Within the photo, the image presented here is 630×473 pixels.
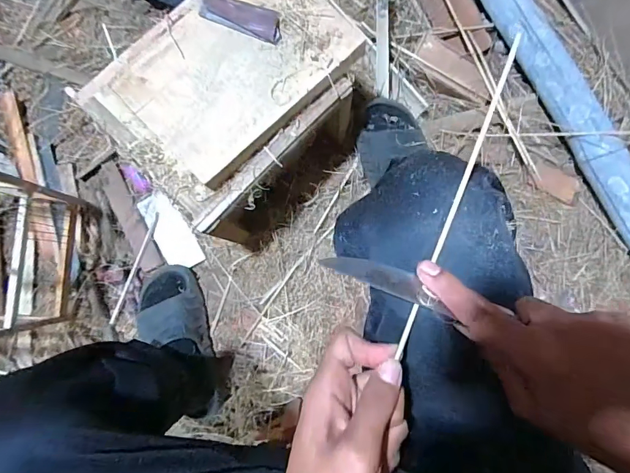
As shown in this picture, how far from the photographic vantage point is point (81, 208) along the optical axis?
80.8 cm

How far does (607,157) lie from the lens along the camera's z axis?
679 mm

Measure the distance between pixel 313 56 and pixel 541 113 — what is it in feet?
1.676

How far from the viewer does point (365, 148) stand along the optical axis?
707mm

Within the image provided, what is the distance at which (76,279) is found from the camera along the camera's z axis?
811 mm

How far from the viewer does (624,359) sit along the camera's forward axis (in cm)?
22.2

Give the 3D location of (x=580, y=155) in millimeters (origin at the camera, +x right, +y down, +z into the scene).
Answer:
(489, -148, 706)

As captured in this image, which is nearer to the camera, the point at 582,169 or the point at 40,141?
the point at 582,169

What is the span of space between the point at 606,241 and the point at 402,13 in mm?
610

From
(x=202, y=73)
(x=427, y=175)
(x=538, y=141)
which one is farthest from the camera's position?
(x=538, y=141)

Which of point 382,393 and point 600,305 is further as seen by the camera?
point 600,305

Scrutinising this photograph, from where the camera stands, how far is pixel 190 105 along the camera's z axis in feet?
1.729

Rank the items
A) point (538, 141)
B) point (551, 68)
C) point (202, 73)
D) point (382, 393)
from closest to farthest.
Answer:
point (382, 393) < point (202, 73) < point (551, 68) < point (538, 141)

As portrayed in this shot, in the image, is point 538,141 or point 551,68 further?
point 538,141

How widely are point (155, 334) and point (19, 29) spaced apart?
0.691 metres

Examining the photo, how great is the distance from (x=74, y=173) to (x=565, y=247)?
951 mm

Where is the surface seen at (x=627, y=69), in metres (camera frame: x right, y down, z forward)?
(0.603, -0.321, 0.720)

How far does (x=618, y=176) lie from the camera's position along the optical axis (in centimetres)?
67.9

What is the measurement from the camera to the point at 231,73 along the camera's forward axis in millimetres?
529

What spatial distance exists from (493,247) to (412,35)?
675mm

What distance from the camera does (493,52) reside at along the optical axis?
0.785 meters

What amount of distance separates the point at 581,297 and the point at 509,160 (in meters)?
0.287

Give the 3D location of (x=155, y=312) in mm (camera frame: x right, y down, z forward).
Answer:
(-277, 131, 753)
